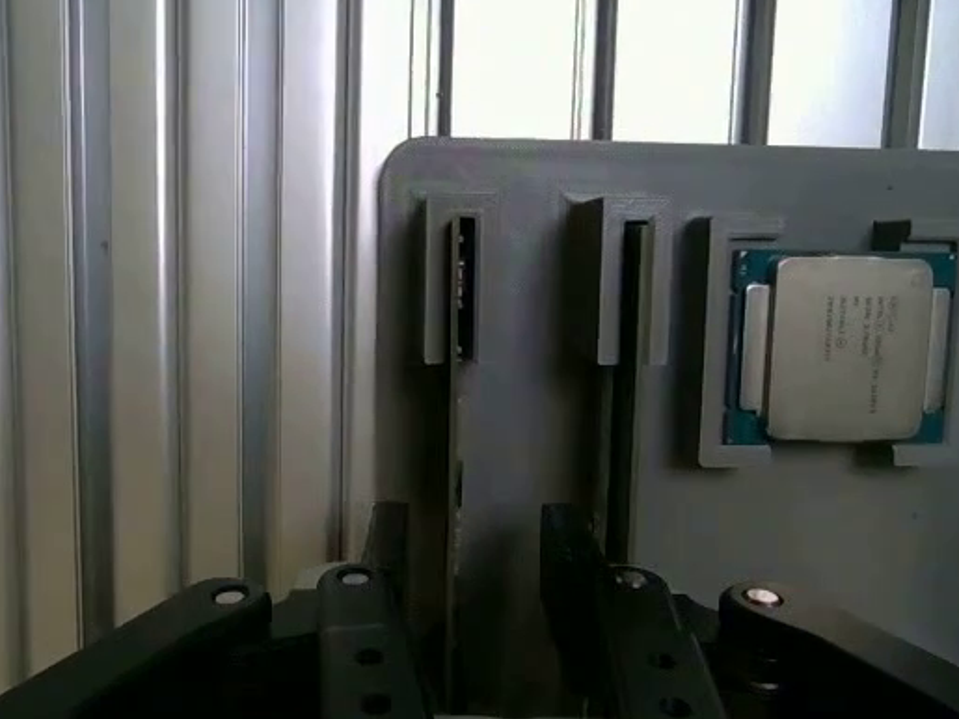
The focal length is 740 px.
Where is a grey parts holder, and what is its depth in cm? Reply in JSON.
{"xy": [580, 399], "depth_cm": 17.7}
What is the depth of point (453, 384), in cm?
15.1
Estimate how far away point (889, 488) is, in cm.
18.3
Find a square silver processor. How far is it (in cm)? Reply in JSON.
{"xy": [850, 341], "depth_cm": 16.4}
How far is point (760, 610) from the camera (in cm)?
10.1
